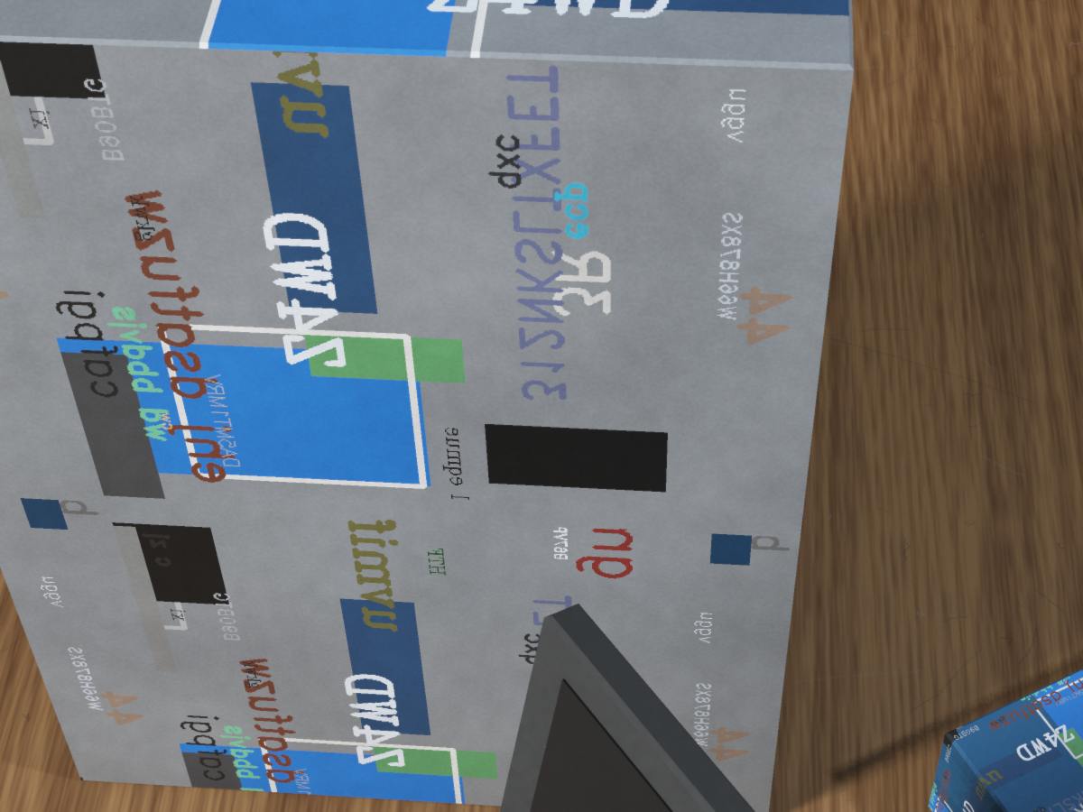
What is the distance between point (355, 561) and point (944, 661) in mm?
202

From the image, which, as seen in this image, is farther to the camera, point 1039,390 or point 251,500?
point 1039,390

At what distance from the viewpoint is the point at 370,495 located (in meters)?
0.467

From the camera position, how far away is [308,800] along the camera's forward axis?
0.572 meters

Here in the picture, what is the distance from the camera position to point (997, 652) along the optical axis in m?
0.599

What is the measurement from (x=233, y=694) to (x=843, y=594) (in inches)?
7.54

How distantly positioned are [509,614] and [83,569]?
0.106m

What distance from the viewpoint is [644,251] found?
400 millimetres

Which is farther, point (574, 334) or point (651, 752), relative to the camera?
point (574, 334)

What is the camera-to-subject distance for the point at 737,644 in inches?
19.65

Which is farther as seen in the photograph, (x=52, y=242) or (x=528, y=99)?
(x=52, y=242)

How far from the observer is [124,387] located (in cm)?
44.5

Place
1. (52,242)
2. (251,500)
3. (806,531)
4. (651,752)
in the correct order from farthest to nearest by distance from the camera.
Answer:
(806,531) > (251,500) > (52,242) > (651,752)

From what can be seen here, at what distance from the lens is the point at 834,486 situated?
0.642 meters

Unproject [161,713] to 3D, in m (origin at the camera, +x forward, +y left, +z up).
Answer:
(0.546, 0.103, -0.083)

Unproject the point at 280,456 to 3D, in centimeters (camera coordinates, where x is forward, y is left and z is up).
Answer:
(45.9, 5.9, -1.2)

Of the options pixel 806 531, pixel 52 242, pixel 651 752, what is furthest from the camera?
pixel 806 531

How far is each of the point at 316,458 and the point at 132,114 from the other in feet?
0.340

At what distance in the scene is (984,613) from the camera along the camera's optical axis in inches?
23.95

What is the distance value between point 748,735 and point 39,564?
18.7cm

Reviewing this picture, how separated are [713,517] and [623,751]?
4.15 inches

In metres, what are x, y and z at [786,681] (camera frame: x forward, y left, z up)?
(0.594, -0.072, -0.081)

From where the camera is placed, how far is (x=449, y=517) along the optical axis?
1.543 ft
